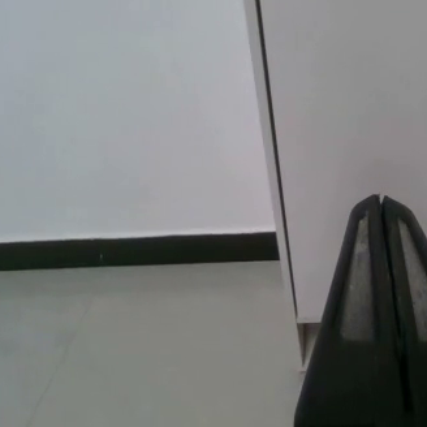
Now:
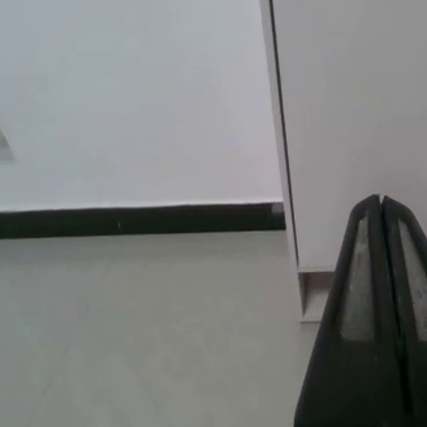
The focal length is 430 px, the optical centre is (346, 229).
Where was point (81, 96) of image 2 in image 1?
[53, 121]
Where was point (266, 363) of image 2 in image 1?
[260, 421]
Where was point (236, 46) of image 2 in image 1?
[226, 66]
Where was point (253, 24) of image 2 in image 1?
[245, 41]
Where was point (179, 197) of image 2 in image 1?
[165, 227]
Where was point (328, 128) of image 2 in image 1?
[331, 172]
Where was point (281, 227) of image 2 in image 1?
[279, 258]
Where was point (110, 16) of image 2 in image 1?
[82, 33]
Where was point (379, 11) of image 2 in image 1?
[394, 39]
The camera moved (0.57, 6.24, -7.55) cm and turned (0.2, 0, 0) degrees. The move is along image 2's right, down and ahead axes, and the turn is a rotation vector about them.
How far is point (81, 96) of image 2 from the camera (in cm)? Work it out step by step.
In image 1: (53, 121)
Lens distortion: small
With the camera's turn undone = (53, 121) rotated by (-0.2, 0, 0) degrees = (53, 123)
Parallax in x = 53 - 81 = -28 px
Pixels from centre = 53 - 346 = -293 px
Depth = (focal length * move right - pixels from centre * move ahead) / parallax = (430 * 0.57 - (-293) * (-7.55)) / (-28) = (245.1 - 2212.15) / (-28) = -1967.05 / (-28) = 70.3 cm
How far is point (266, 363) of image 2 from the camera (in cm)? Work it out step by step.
In image 1: (260, 421)
Lens distortion: small
With the camera's turn undone = (260, 421) rotated by (-0.2, 0, 0) degrees = (260, 423)
Parallax in y = 423 - 363 = 60 px
Pixels from centre = 423 - 229 = 194 px
Depth = (focal length * move down - pixels from centre * move ahead) / parallax = (430 * 6.24 - 194 * (-7.55)) / 60 = (2683.2 - (-1464.7)) / 60 = 4147.9 / 60 = 69.1 cm
